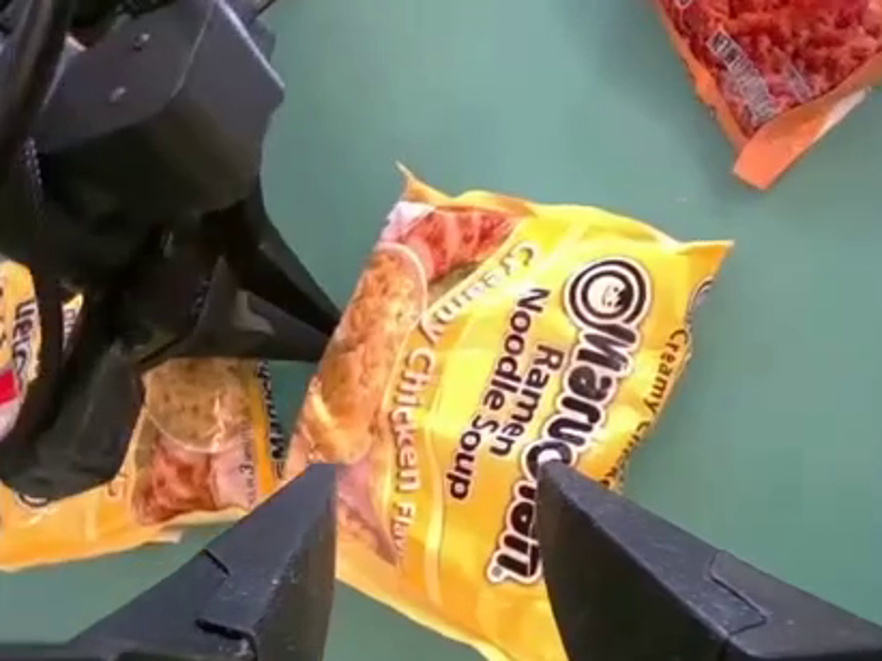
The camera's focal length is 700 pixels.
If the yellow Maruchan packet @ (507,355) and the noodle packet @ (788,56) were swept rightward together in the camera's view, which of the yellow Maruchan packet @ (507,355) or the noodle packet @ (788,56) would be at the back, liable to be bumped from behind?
The yellow Maruchan packet.
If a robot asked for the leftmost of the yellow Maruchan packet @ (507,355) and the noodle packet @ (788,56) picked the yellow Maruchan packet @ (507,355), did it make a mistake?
No.
